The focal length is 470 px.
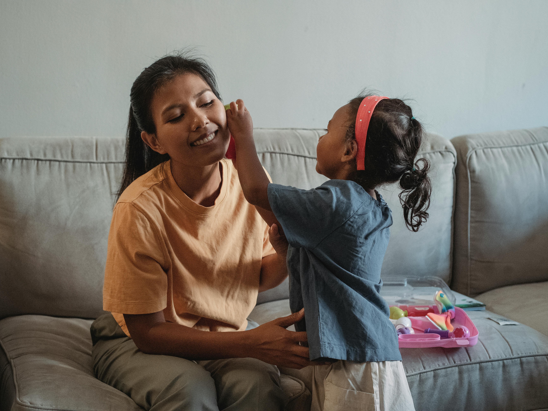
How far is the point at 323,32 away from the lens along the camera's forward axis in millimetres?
2002

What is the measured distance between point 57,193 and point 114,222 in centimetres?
50

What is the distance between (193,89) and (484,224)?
4.21 feet

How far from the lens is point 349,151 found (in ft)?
3.36

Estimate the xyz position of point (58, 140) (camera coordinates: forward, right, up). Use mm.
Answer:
(1530, -691, 208)

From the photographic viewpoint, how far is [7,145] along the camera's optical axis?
1453 millimetres

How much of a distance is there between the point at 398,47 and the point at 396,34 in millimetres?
54

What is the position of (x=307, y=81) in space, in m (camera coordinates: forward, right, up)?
(2.02, 0.14, 0.53)

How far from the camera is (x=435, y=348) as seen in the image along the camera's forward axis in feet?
4.19

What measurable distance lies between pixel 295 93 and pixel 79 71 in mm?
849

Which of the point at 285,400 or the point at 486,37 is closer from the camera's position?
the point at 285,400

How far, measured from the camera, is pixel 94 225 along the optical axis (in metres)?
1.46

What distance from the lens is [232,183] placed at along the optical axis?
1254 millimetres

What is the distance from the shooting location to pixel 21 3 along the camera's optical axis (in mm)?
1645

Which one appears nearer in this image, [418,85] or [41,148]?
[41,148]

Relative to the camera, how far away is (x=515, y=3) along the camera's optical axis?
7.31 ft

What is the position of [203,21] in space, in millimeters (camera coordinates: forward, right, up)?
(1841, -273, 714)

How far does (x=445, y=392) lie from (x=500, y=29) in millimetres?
1791

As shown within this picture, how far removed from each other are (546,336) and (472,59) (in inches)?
54.1

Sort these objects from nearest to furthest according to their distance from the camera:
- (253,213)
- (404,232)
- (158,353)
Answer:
(158,353), (253,213), (404,232)

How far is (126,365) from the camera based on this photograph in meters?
1.07

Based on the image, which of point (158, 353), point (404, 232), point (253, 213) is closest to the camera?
point (158, 353)

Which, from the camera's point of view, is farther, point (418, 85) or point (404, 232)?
point (418, 85)
